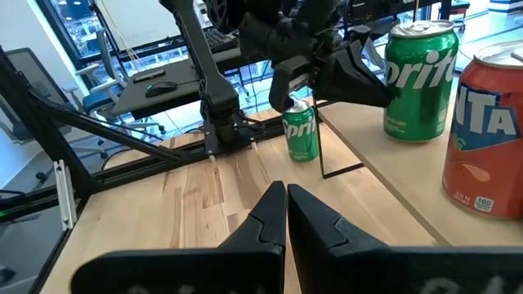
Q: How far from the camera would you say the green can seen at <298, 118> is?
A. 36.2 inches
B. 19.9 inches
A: B
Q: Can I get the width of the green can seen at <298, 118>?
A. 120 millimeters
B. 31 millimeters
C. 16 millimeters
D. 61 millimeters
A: D
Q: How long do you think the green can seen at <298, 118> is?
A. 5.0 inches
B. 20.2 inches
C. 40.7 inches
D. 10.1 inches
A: A
